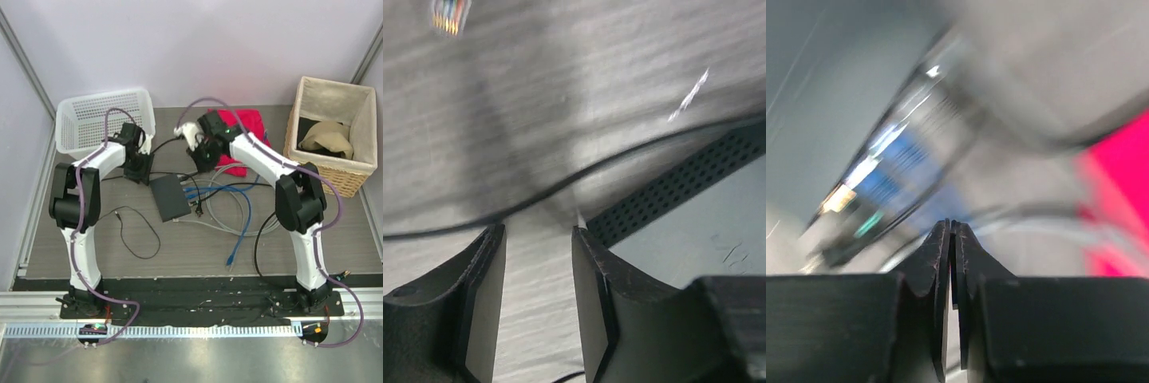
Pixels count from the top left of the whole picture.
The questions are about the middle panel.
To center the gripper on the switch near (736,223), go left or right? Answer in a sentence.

Compared with the jaws, the switch near (736,223) is off to the right.

